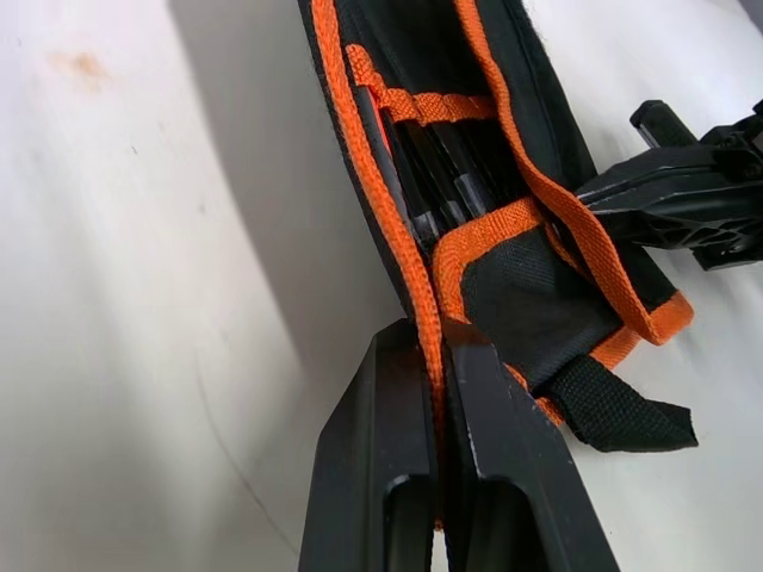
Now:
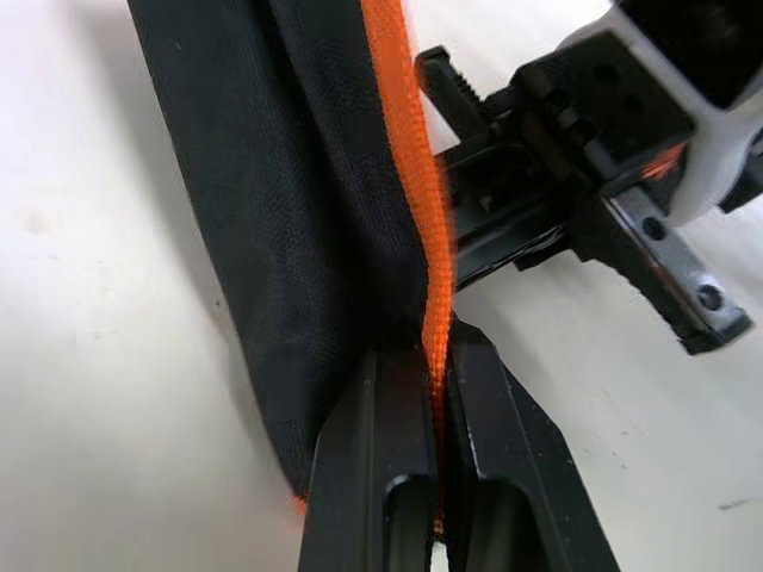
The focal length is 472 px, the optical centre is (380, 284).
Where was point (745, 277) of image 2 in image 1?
out of view
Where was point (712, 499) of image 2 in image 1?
out of view
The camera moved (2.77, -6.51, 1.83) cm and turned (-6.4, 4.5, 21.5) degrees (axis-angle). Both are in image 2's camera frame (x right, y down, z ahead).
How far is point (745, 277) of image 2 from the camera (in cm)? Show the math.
Same point in image 1: out of view, so can't triangulate
Depth by eye ~ 22.0 cm
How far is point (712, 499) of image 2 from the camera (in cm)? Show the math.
Same point in image 1: out of view, so can't triangulate
Depth by eye ~ 15.0 cm
